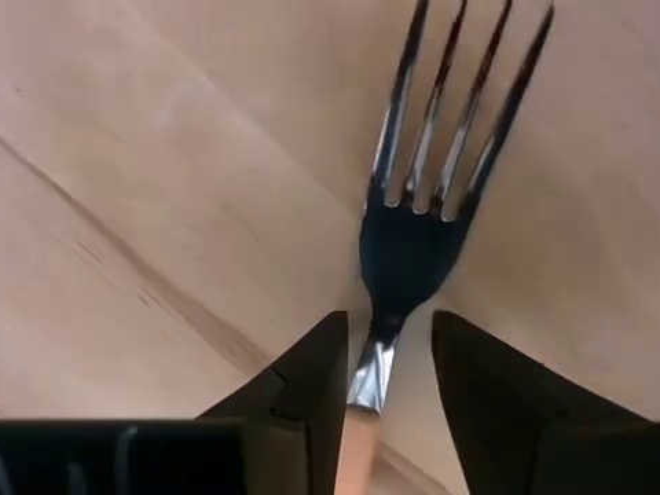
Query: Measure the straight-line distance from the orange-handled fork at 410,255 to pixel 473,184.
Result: 0.8 inches
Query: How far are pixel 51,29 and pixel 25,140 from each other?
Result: 1.0 inches
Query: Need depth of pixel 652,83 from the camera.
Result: 3.2 inches
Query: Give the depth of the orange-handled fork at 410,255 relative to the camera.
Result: 3.8 inches
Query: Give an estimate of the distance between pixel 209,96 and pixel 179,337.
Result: 2.3 inches
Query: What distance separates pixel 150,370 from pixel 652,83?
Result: 5.2 inches
